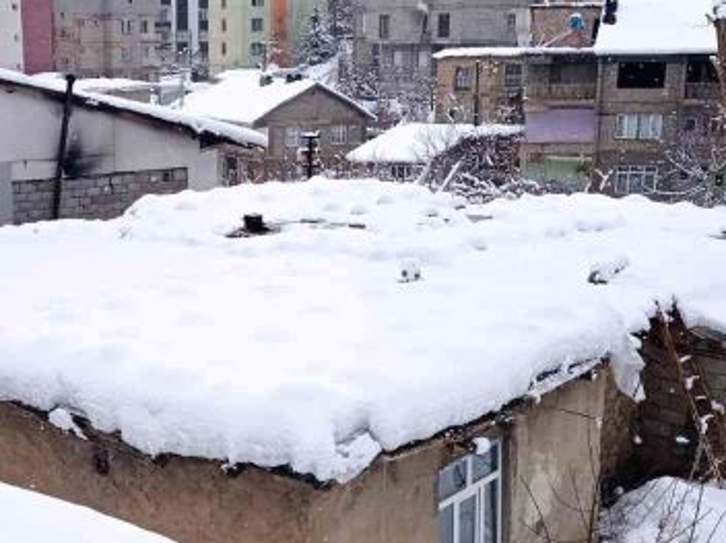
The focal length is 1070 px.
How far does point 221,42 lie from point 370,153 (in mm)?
32818

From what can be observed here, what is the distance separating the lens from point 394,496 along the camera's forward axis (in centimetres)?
733

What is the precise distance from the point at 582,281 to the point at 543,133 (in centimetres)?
3015

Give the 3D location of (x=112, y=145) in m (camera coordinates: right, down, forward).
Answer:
(-4.02, -2.02, 16.95)

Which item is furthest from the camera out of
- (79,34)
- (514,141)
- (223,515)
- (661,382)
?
(79,34)

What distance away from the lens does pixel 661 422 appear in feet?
40.0

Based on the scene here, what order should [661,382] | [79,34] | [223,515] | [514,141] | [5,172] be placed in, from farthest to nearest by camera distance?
1. [79,34]
2. [514,141]
3. [5,172]
4. [661,382]
5. [223,515]

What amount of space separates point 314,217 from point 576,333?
571 cm

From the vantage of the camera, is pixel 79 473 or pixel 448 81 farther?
pixel 448 81

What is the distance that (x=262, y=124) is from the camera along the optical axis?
41877 millimetres

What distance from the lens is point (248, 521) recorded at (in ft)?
22.0

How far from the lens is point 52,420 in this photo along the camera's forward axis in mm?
7139

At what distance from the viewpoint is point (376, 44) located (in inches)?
2265

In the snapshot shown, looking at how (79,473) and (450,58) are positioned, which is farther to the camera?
(450,58)

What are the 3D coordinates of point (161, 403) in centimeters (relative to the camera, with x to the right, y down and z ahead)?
(-127, 84, 665)

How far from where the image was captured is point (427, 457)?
7655 mm

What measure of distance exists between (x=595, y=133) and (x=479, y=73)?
7.42 m

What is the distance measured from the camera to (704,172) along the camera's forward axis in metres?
34.4

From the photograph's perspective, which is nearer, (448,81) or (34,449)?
(34,449)

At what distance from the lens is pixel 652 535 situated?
10577 millimetres

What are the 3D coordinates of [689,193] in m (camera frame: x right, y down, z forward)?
(9.96, -2.35, 35.11)

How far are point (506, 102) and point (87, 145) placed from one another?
30661mm

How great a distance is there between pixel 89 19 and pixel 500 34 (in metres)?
25.8
